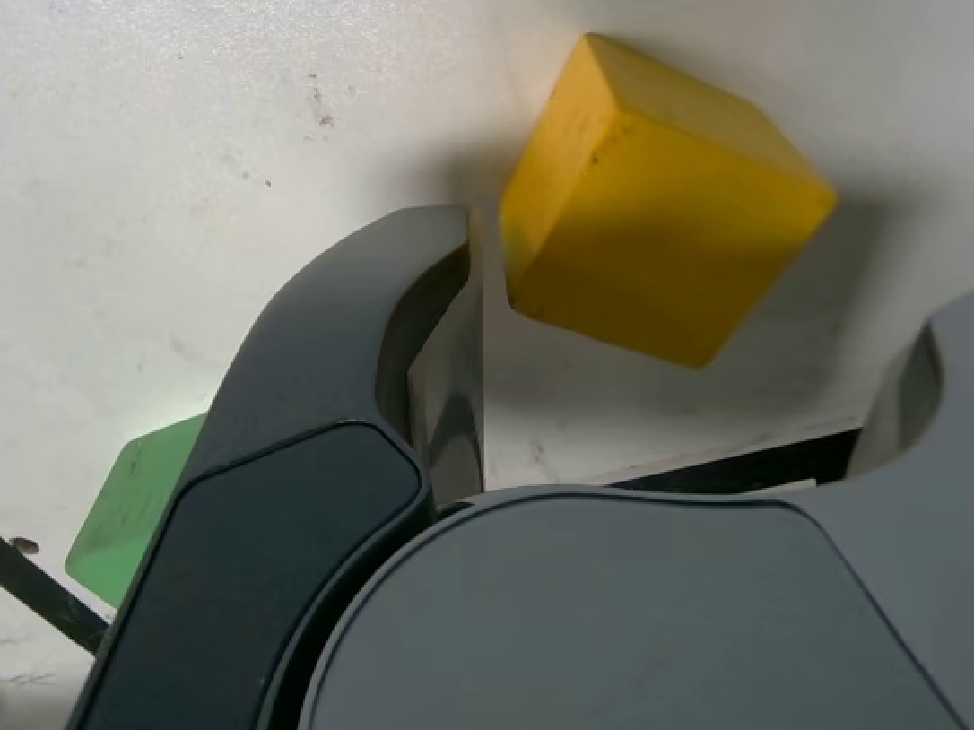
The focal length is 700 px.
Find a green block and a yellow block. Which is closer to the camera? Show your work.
Green block: at (108, 551), depth ≈ 16.8 cm
Yellow block: at (659, 203), depth ≈ 11.2 cm
Comparison: 11.2 < 16.8
Closer to the camera: yellow block
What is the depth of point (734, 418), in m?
0.20
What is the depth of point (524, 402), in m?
0.19
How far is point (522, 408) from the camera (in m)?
0.19
